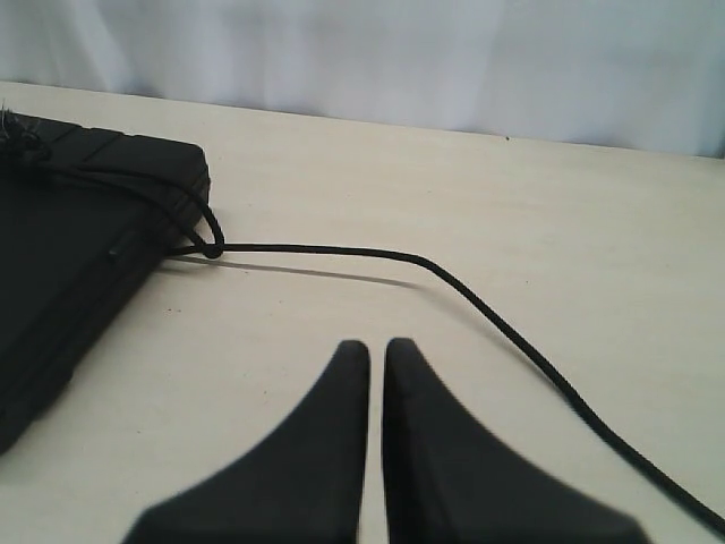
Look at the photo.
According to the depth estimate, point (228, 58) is 680 mm from the camera.
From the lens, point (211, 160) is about 586 mm away.
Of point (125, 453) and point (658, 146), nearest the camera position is point (125, 453).
